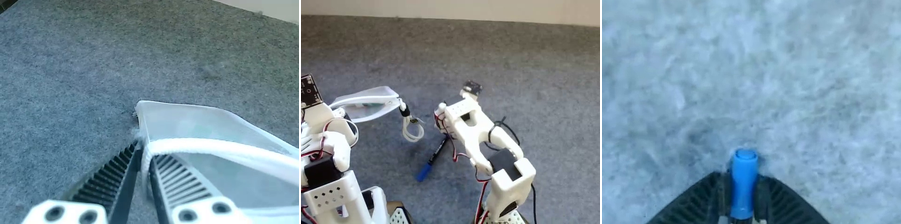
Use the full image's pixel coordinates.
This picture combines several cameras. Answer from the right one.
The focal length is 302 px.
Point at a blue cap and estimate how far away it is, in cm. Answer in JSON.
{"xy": [744, 167], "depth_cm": 11.4}
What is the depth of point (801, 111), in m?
0.11
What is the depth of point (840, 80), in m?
0.11
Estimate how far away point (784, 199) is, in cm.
10.7
